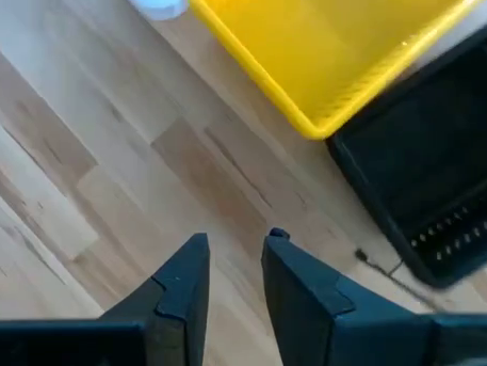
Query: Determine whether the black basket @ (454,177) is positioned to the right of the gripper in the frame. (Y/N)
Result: Y.
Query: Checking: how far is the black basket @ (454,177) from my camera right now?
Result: About 30.3 centimeters.
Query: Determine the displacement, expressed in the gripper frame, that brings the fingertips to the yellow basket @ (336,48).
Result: Right by 10.2 centimeters / up by 6.4 centimeters / forward by 22.3 centimeters.
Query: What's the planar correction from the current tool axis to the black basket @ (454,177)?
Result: Right by 21.1 centimeters / down by 4.2 centimeters.
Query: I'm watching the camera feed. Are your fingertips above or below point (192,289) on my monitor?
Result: Above.
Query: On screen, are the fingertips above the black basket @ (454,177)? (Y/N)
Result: N.
